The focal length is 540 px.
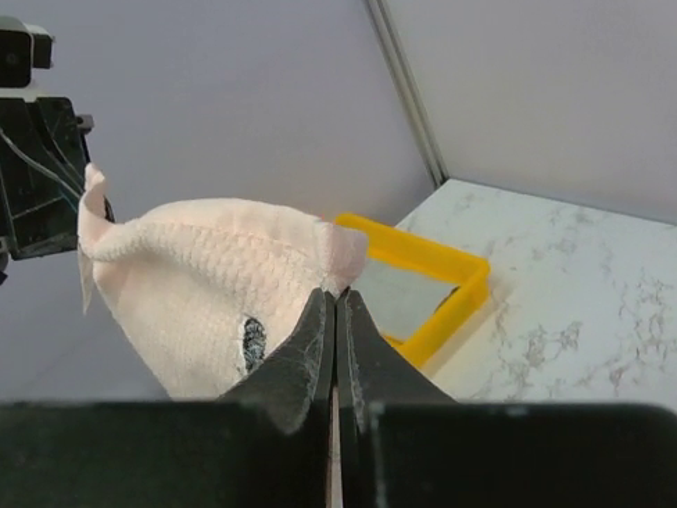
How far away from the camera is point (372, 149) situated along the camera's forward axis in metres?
1.067

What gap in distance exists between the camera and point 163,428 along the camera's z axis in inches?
1.33

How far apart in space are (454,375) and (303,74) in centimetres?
56.4

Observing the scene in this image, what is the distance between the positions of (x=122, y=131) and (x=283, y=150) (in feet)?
0.902

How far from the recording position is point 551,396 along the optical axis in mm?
648

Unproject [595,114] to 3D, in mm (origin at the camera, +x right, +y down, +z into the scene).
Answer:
(374, -202, 771)

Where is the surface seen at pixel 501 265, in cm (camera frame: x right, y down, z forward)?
(25.8, 1.8, 85.7)

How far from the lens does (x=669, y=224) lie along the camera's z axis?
2.548 ft

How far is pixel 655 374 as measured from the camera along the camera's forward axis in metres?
0.615

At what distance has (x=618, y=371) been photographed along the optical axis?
2.091 ft

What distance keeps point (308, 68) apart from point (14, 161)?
2.245 feet

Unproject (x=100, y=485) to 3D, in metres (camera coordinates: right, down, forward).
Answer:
(-0.014, 0.013, 0.032)

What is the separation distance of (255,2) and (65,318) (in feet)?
1.896

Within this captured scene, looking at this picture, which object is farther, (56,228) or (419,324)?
(419,324)

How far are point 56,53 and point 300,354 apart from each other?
2.590 feet

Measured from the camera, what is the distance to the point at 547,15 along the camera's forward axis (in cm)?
72.9

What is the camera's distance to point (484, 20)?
2.671ft

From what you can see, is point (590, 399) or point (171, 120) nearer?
point (590, 399)

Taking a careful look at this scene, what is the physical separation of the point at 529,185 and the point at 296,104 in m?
0.444

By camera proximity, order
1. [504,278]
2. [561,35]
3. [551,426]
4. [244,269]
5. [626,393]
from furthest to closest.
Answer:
[504,278], [561,35], [626,393], [244,269], [551,426]

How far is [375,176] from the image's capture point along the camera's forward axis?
3.577 feet

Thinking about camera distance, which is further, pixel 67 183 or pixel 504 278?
pixel 504 278

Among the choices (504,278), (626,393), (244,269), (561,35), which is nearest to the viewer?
(244,269)
